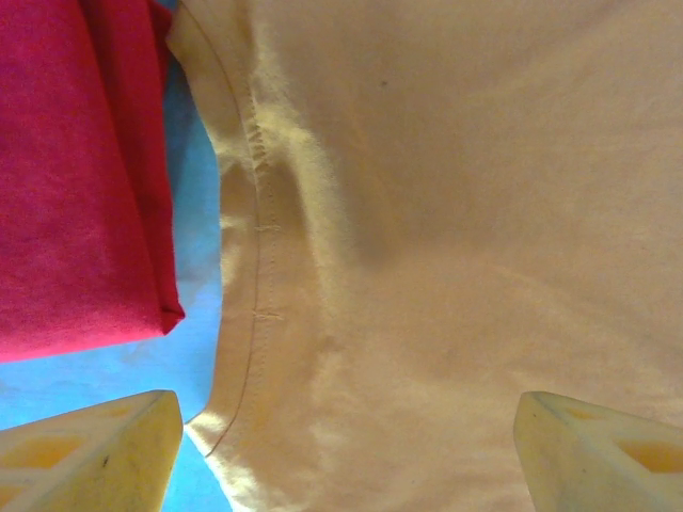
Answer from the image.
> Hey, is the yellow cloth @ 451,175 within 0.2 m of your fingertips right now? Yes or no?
yes
